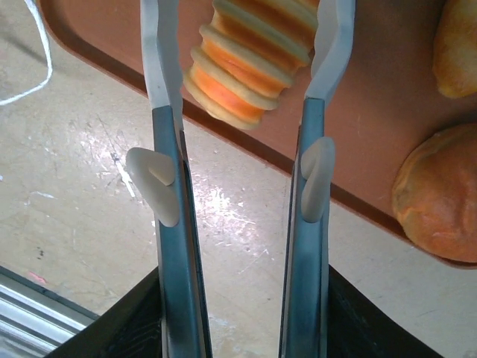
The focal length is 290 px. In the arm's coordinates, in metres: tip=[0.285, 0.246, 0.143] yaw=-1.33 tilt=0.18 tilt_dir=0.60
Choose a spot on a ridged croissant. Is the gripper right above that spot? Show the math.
Ridged croissant: at (257, 41)
Spot straight below the gripper: (254, 164)
Offset right in the image ≈ 0.003 m
Offset up in the image ≈ 0.082 m
Image right, in the arm's axes = (cos(yaw), sin(yaw)) = (cos(-1.33), sin(-1.33)) = (0.238, -0.971)
Image up, in the arm's axes = (-sin(yaw), cos(yaw)) = (0.971, 0.238)
Move = offset right * image right + offset up * image up = 0.003 * (0.238, -0.971) + 0.082 * (0.971, 0.238) = (0.080, 0.017) m
Goal = tip + move = (0.285, 0.246) + (0.080, 0.017) = (0.365, 0.263) m
Distance to move = sqrt(0.080^2 + 0.017^2) = 0.082 m
Lined up (within 0.02 m)? 0.082 >= 0.02, so no
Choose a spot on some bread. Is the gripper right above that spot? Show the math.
Bread: at (434, 189)
Spot straight below the gripper: (254, 164)
Offset right in the image ≈ 0.111 m
Offset up in the image ≈ -0.004 m
Image right, in the arm's axes = (cos(yaw), sin(yaw)) = (cos(-1.33), sin(-1.33)) = (0.238, -0.971)
Image up, in the arm's axes = (-sin(yaw), cos(yaw)) = (0.971, 0.238)
Move = offset right * image right + offset up * image up = 0.111 * (0.238, -0.971) + (-0.004) * (0.971, 0.238) = (0.023, -0.109) m
Goal = tip + move = (0.285, 0.246) + (0.023, -0.109) = (0.308, 0.137) m
Distance to move = sqrt(0.023^2 + (-0.109)^2) = 0.111 m
Lined up (within 0.02 m)? 0.111 >= 0.02, so no
